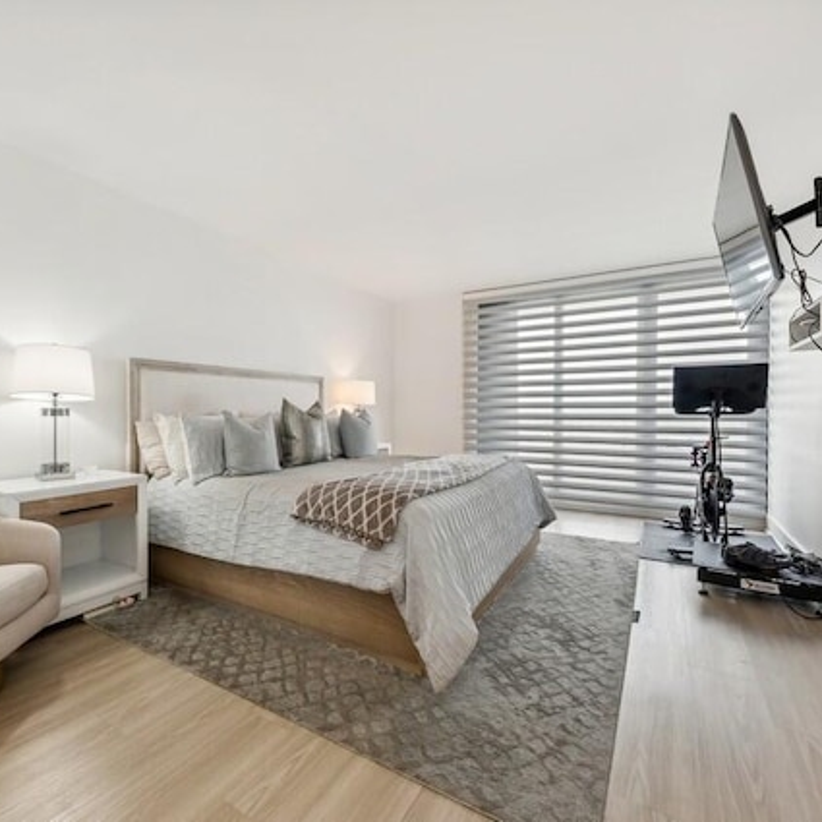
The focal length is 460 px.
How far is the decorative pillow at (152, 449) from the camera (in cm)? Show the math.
Edges: (142, 419), (156, 479)
Real size ≈ 39.7 cm
Apparent size = sqrt((156 - 142)^2 + (479 - 419)^2) = 62 px
Depth = focal length * real size / apparent size = 460 * 39.7 / 62 = 294.5 cm
